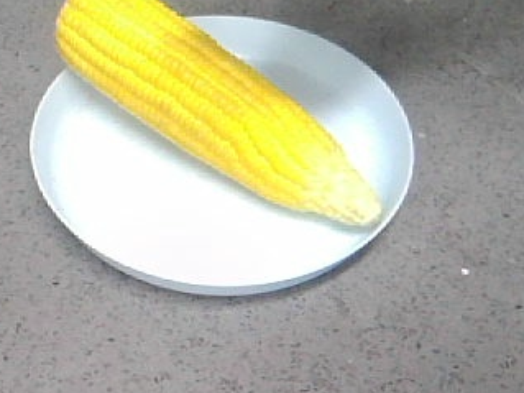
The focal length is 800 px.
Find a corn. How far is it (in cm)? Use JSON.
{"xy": [124, 41], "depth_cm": 37.4}
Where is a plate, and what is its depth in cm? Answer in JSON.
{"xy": [161, 214], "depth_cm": 38.1}
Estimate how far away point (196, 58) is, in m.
0.368
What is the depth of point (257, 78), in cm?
37.0
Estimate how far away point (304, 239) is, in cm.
37.0
